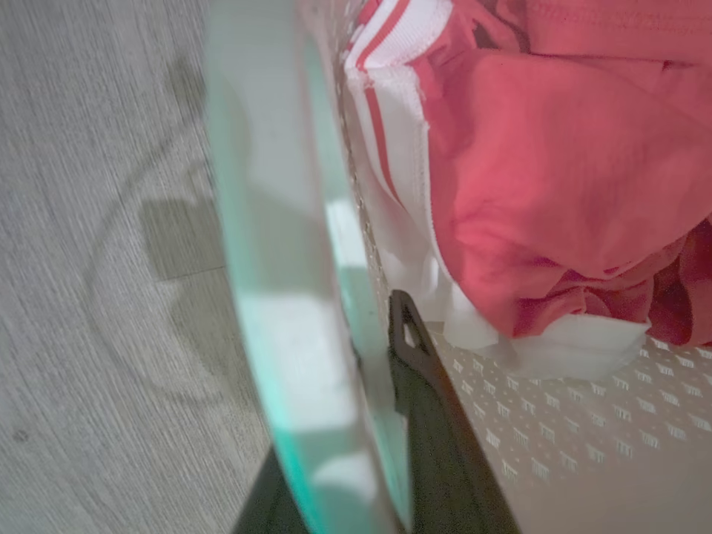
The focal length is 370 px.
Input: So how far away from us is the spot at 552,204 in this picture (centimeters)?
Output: 15.0cm
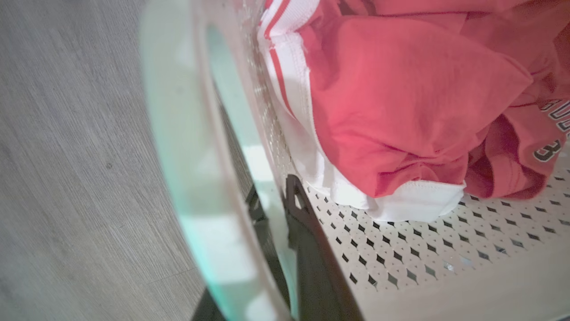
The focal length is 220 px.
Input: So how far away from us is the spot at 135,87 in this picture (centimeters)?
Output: 33.7cm
